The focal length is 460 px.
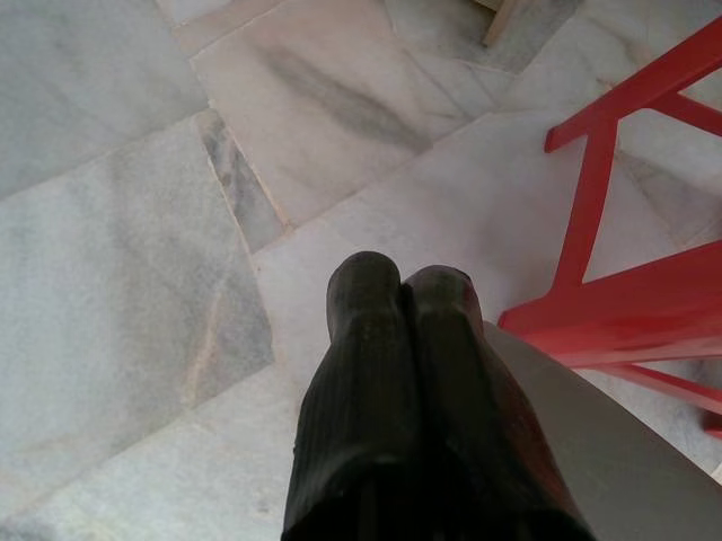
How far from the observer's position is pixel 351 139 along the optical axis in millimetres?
596

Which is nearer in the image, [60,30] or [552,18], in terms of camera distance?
[60,30]

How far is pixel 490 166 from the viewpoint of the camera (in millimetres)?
606

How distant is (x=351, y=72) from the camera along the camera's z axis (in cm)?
61.5

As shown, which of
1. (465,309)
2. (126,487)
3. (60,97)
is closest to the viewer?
(465,309)

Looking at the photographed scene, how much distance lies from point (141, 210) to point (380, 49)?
37.8cm

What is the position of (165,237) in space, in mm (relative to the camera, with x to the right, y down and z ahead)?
(-228, -39, 550)

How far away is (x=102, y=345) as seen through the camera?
519 mm

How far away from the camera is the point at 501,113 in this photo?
2.046 ft

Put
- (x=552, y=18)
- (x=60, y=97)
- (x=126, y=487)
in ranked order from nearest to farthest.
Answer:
(x=126, y=487), (x=60, y=97), (x=552, y=18)

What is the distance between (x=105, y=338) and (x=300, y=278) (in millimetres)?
228

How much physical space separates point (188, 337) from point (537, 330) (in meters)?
0.384

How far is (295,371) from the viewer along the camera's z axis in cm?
53.1

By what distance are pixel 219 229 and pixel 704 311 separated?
0.478m

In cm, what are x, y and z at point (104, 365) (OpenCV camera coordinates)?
(-28.1, 10.7, 51.4)

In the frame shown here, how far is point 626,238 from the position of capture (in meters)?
0.603

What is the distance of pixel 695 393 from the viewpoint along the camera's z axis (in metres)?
0.437

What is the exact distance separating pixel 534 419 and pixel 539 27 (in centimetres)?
73.7

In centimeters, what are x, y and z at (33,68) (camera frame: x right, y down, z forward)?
(-40.3, -25.3, 58.0)

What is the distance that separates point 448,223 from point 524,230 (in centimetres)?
10.0

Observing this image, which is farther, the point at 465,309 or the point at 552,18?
the point at 552,18

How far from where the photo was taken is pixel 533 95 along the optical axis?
2.080 ft
